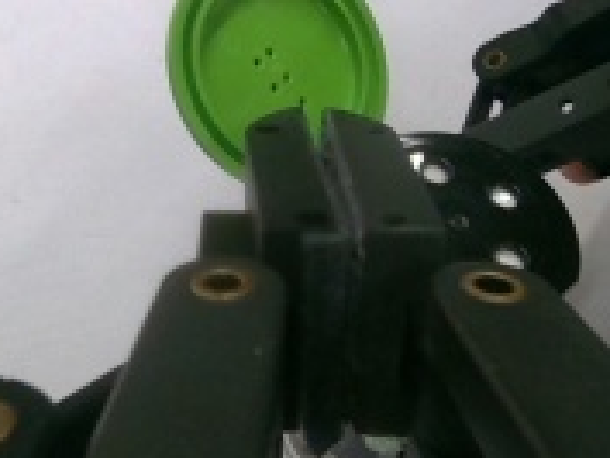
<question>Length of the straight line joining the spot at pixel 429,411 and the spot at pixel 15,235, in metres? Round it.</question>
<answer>0.18 metres</answer>
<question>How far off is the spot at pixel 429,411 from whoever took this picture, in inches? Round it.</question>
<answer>3 inches</answer>
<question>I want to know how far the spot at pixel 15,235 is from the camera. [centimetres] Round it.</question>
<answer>23 centimetres</answer>
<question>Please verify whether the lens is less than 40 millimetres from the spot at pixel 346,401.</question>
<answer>no</answer>
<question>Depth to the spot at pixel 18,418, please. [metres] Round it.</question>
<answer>0.06 metres</answer>
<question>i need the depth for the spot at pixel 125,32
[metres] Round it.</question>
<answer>0.28 metres</answer>
